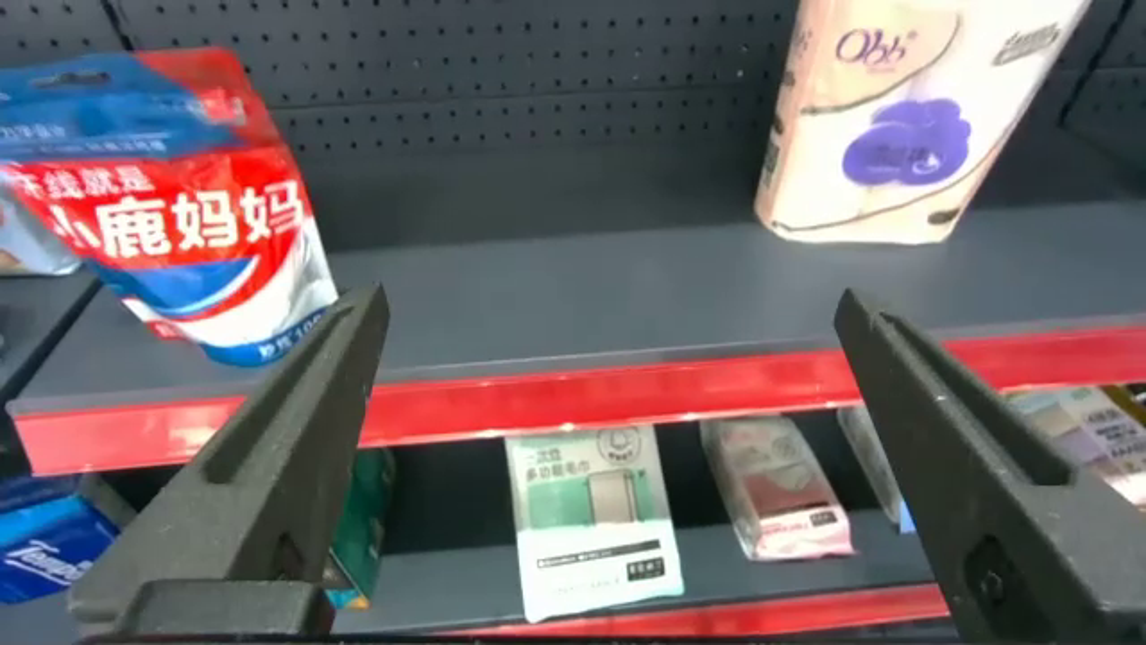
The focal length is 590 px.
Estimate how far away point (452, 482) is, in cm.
77.6
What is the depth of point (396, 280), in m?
0.434
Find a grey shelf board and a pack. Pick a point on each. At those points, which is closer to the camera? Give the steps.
Grey shelf board: pixel (563, 257), depth ≈ 45.0 cm
Pack: pixel (149, 167), depth ≈ 30.5 cm
Depths: 30.5 < 45.0
Answer: pack
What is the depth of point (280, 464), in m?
0.082
